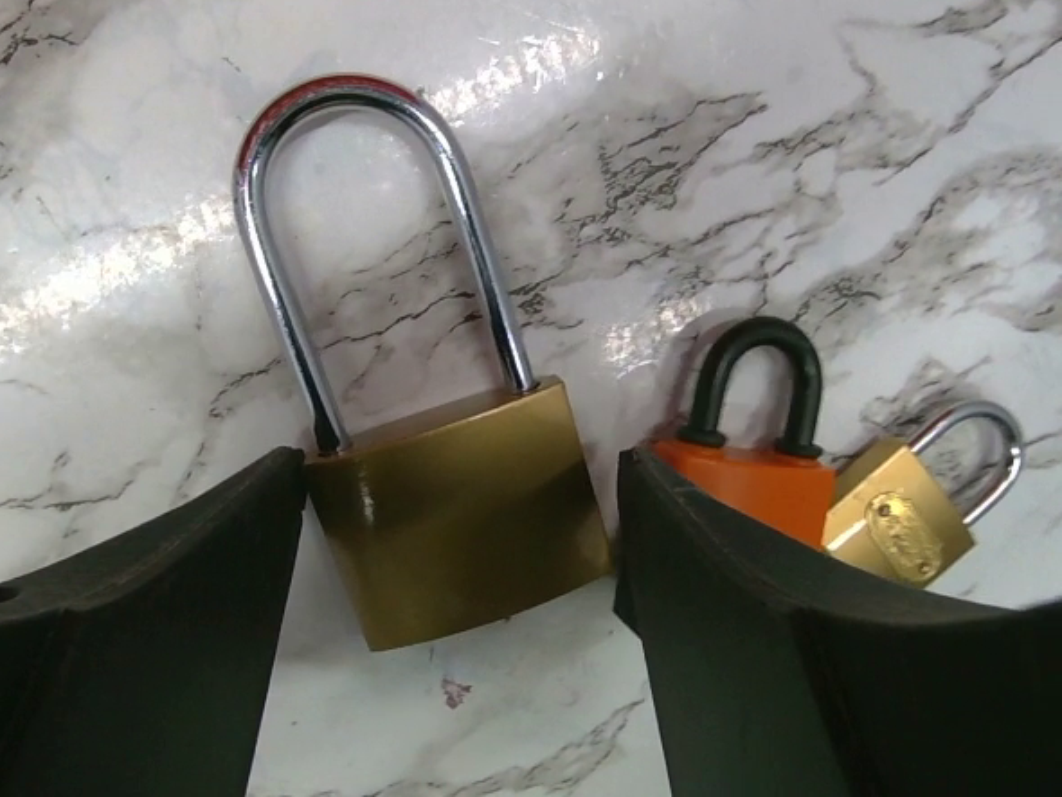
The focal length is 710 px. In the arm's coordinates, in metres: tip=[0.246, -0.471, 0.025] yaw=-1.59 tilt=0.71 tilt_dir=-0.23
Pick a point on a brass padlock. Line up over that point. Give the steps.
Brass padlock: pixel (459, 517)
Going straight down, the gripper lands at: (460, 462)
Offset right in the image: about -0.001 m
Offset up in the image: about -0.009 m
Image right, in the arm's axes = (cos(yaw), sin(yaw)) = (cos(-1.59), sin(-1.59)) = (-0.019, -1.000)
Image up, in the arm's axes = (-sin(yaw), cos(yaw)) = (1.000, -0.019)
Move = offset right * image right + offset up * image up = -0.001 * (-0.019, -1.000) + (-0.009) * (1.000, -0.019) = (-0.009, 0.001) m
Target = tip + move = (0.246, -0.471) + (-0.009, 0.001) = (0.237, -0.470) m
Length of the move = sqrt((-0.009)^2 + 0.001^2) = 0.009 m
Lined up before moving (within 0.02 m)? 0.009 < 0.02, so yes
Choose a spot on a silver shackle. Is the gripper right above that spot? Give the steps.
Silver shackle: pixel (303, 103)
Going straight down, the gripper lands at: (460, 462)
Offset right in the image: about -0.029 m
Offset up in the image: about 0.072 m
Image right, in the arm's axes = (cos(yaw), sin(yaw)) = (cos(-1.59), sin(-1.59)) = (-0.019, -1.000)
Image up, in the arm's axes = (-sin(yaw), cos(yaw)) = (1.000, -0.019)
Move = offset right * image right + offset up * image up = -0.029 * (-0.019, -1.000) + 0.072 * (1.000, -0.019) = (0.073, 0.028) m
Target = tip + move = (0.246, -0.471) + (0.073, 0.028) = (0.319, -0.443) m
Length of the move = sqrt(0.073^2 + 0.028^2) = 0.078 m
Lined up (within 0.02 m)? 0.078 >= 0.02, so no
